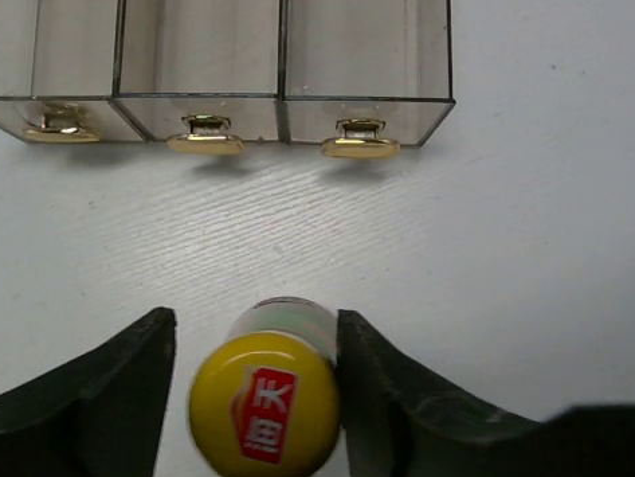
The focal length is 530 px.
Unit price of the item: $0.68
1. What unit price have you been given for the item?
$0.68
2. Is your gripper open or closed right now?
Open, with fingers apart
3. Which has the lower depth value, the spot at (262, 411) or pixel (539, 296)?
spot at (262, 411)
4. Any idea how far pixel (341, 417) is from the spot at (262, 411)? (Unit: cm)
1.7
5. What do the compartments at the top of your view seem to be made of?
They seem to be made of clear, slightly tinted plastic.
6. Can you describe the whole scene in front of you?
I'm looking down at a pale surface with a clear unit of three compartments at the top, each with a gold-coloured handle. Near the bottom, between my dark gripper fingers, is a container with a round yellow top that has a red label with white characters.
